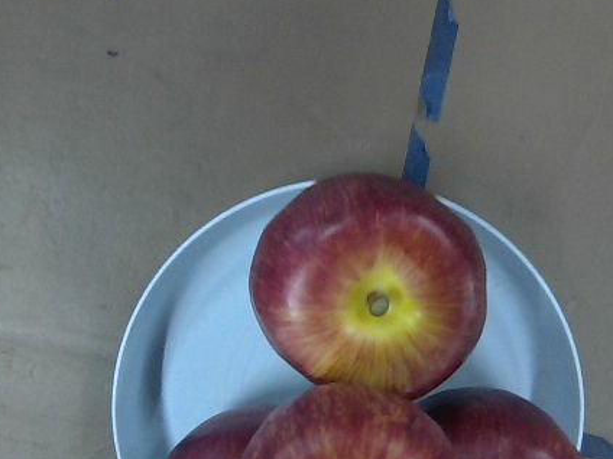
So how far away from us is pixel [156, 107] in this picture, in mm? No need to be exact. Answer: approx. 274 millimeters
closer to camera: pixel [480, 186] or pixel [451, 276]? Answer: pixel [451, 276]
What distance is there between pixel [130, 274] and pixel [9, 419], in mm? No need to be exact. Answer: approx. 82 millimeters
How far into the scene is pixel [9, 419], counting from the camera, in mm? No need to be exact. Answer: approx. 289 millimeters
Camera-to-pixel [313, 397] range, in mm? No need to be exact. Answer: approx. 176 millimeters
